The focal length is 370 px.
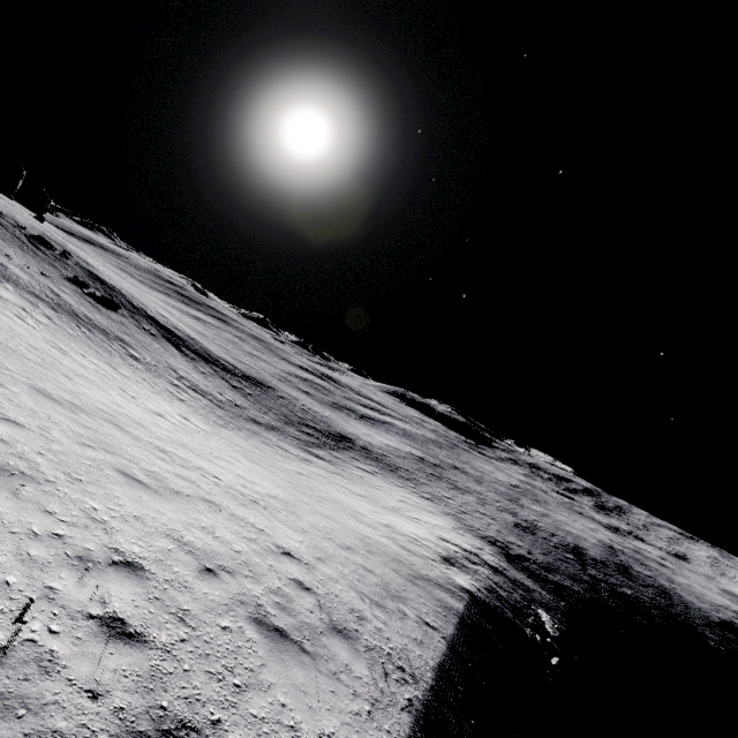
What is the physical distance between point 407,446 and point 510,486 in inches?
973

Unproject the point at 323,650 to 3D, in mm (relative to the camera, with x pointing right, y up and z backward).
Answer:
(-723, -4477, -5859)

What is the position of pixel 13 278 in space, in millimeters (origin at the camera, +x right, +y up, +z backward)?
(-21511, 5474, -22312)

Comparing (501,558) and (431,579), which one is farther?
(501,558)

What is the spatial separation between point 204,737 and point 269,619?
235 cm

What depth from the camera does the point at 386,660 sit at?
6902 mm

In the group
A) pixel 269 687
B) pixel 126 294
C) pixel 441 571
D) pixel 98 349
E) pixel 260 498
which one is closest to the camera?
pixel 269 687

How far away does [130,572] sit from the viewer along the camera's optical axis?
4.61 meters

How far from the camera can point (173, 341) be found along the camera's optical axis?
39719mm

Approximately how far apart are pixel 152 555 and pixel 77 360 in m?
15.4

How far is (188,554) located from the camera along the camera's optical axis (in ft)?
19.1

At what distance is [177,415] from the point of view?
18.7 metres

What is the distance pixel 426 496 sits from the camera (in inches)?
1460

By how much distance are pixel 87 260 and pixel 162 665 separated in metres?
51.8

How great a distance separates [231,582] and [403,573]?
28.9 ft

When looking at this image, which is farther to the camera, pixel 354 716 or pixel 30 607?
pixel 354 716

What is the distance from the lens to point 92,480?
6.24 m

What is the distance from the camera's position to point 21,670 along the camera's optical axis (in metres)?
2.88

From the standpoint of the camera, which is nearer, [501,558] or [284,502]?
[284,502]

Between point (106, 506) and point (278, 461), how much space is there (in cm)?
1800

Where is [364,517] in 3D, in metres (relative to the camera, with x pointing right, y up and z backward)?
(-0.21, -7.74, -19.27)

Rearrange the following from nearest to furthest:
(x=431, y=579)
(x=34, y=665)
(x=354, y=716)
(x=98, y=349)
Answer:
(x=34, y=665), (x=354, y=716), (x=431, y=579), (x=98, y=349)

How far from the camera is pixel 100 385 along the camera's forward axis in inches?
579
